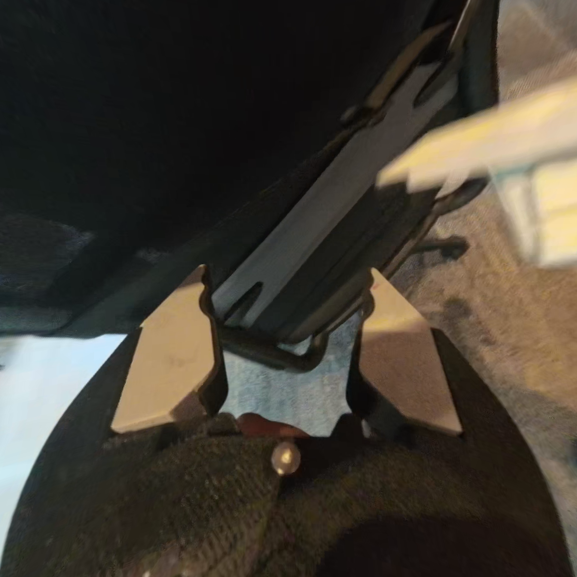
closer to camera (point (x=393, y=385) vs the grey slotted metal rail located at (x=306, y=224)) = point (x=393, y=385)
3D distance between the grey slotted metal rail located at (x=306, y=224) and point (x=487, y=245) = 687 mm
Euclidean distance point (x=68, y=60) to point (x=373, y=211) = 322 mm
point (x=538, y=400) camera range = 547 mm
point (x=373, y=211) z-depth = 341 mm
depth reading for point (x=487, y=245) = 694 mm
